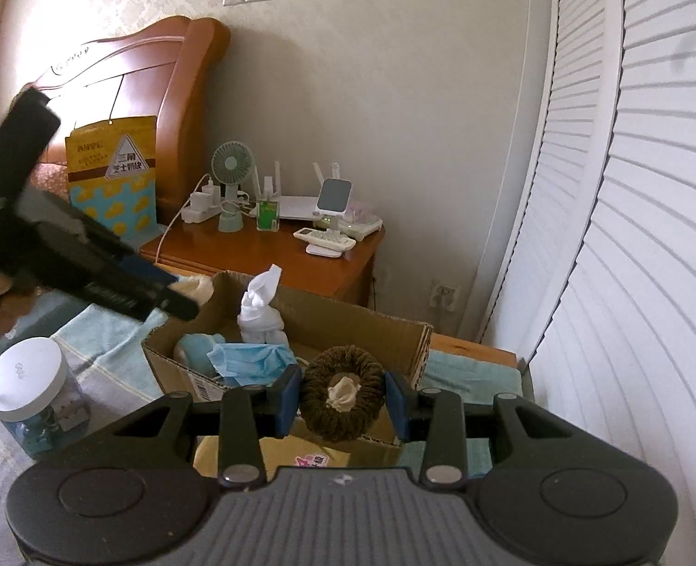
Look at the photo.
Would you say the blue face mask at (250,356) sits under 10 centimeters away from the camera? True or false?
false
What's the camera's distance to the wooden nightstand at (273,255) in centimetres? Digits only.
69.3
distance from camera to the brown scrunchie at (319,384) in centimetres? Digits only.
13.1
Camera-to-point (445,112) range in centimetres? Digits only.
75.4
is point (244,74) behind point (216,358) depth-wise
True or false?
true
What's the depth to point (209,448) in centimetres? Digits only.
18.8
